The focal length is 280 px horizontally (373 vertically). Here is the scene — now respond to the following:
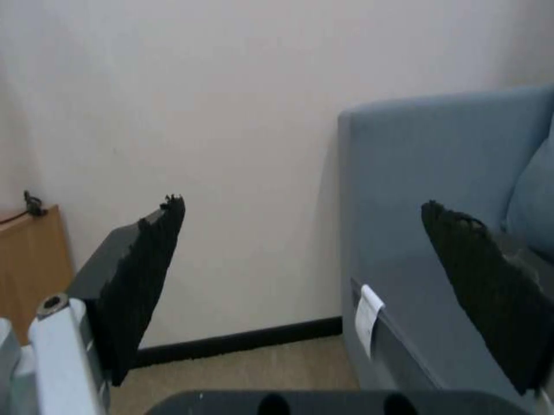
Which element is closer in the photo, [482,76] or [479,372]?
[479,372]

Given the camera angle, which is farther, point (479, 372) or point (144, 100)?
point (144, 100)

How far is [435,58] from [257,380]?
90.9 centimetres

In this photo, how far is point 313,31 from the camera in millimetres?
797

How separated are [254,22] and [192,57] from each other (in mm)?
190

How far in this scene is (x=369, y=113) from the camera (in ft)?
2.350

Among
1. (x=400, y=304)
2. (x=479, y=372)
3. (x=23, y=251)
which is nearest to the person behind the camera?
(x=479, y=372)

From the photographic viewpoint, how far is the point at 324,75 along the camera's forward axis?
2.698 ft

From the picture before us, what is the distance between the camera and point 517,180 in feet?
2.305

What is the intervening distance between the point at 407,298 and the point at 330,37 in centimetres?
57.4

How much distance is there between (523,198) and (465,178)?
12.2cm

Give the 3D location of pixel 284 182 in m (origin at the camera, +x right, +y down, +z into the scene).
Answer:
(0.022, -0.060, 0.872)

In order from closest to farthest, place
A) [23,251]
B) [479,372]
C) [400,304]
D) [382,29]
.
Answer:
1. [479,372]
2. [400,304]
3. [23,251]
4. [382,29]

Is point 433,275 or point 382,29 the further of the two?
point 382,29

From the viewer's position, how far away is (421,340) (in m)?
0.435

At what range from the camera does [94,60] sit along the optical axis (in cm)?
76.5

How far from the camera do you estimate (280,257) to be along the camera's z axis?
915mm

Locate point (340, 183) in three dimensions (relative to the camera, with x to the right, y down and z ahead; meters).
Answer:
(0.189, -0.056, 0.834)

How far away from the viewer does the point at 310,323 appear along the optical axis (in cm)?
96.5

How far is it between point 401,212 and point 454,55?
16.82 inches

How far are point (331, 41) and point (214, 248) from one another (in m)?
0.585

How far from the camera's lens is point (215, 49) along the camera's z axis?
0.787 m

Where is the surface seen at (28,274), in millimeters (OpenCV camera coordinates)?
(-608, 122, 681)
